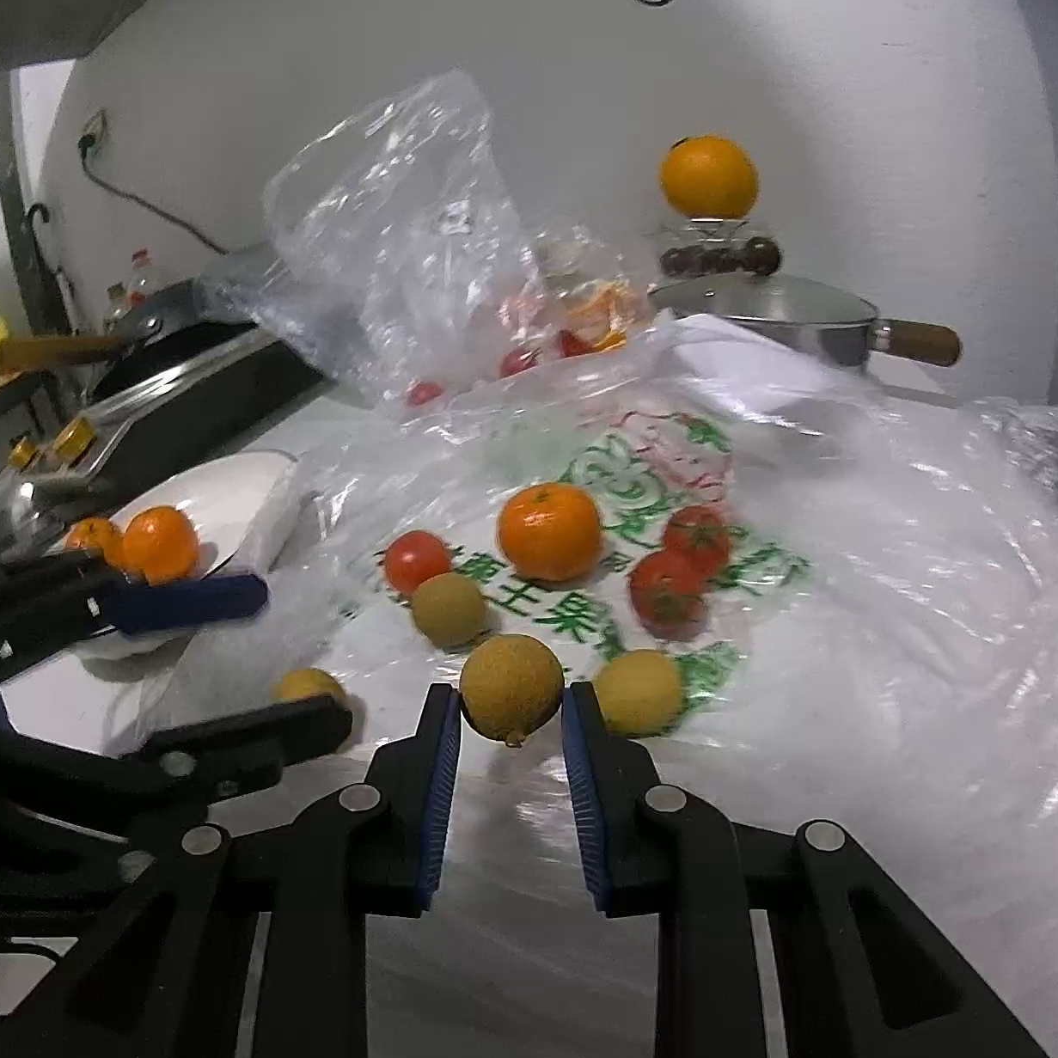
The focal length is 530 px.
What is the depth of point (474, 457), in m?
0.253
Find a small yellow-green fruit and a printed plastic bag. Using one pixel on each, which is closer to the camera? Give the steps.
Small yellow-green fruit: pixel (513, 687), depth ~ 11.6 cm
Printed plastic bag: pixel (904, 599), depth ~ 15.1 cm
Comparison: 11.6 < 15.1
Closer to the camera: small yellow-green fruit
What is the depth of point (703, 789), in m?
0.122
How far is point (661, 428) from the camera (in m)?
0.221
